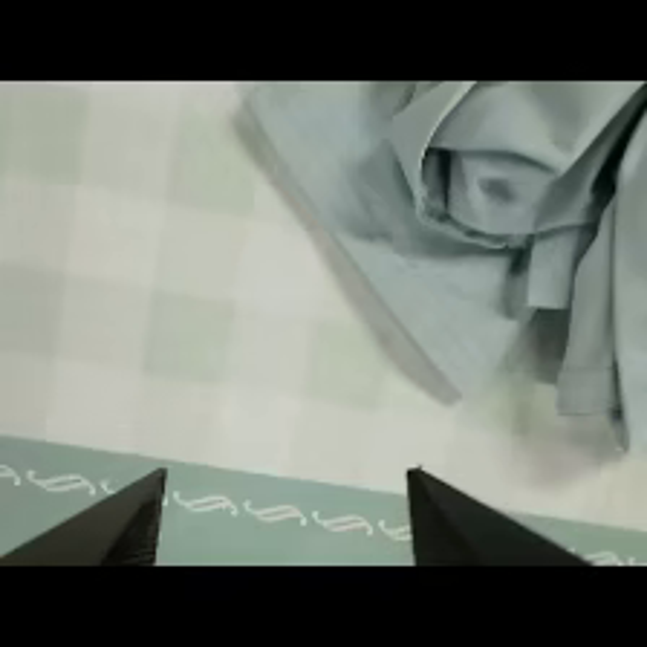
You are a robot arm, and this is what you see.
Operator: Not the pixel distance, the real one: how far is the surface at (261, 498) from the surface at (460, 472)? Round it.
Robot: 11 centimetres.
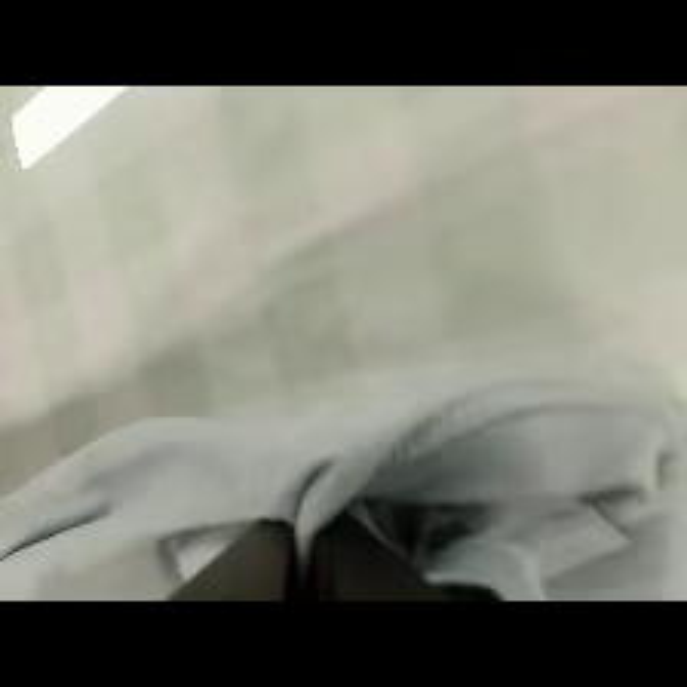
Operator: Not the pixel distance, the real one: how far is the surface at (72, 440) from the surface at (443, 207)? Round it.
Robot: 23 centimetres.
